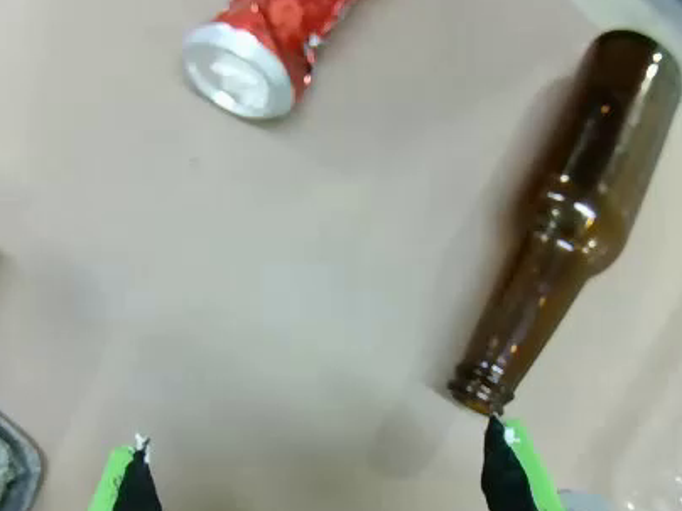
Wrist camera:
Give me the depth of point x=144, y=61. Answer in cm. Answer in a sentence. Point x=144, y=61 is at a depth of 20.8 cm.
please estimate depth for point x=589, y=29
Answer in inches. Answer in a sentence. Point x=589, y=29 is at a depth of 9.1 in.
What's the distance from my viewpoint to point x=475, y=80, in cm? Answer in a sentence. Point x=475, y=80 lies at roughly 21.8 cm from the camera.
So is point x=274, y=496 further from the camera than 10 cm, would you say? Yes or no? yes
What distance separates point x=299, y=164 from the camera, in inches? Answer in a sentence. The distance from the camera to point x=299, y=164 is 8.1 in.
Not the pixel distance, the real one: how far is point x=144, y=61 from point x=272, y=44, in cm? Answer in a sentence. Point x=272, y=44 lies at a distance from point x=144, y=61 of about 5.3 cm.
